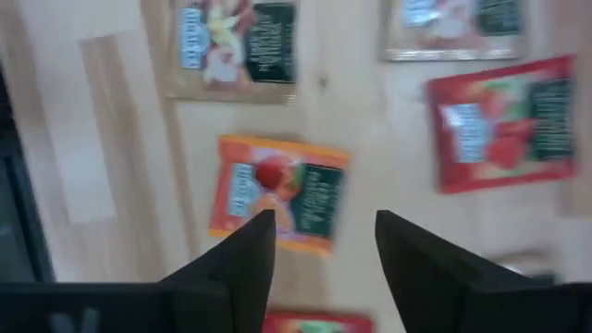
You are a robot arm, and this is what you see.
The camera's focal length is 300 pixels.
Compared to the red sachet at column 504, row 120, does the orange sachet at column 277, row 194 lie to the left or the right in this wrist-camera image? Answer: left
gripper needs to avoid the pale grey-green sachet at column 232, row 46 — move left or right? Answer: right
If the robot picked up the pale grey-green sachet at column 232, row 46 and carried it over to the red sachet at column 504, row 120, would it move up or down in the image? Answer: down
